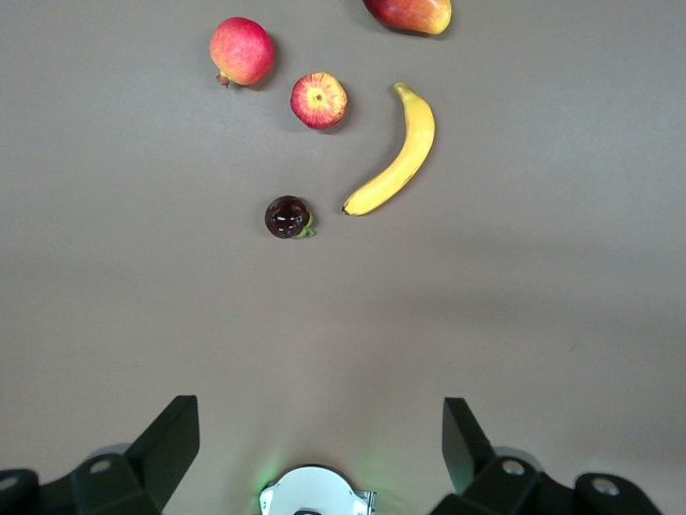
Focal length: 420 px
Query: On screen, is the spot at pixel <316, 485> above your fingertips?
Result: No.
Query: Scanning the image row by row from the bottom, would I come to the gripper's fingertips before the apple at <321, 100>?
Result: Yes.
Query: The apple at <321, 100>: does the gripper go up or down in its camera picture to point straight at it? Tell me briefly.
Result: Up, in the image.
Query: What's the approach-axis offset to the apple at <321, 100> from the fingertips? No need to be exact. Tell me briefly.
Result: 0.38 m more.
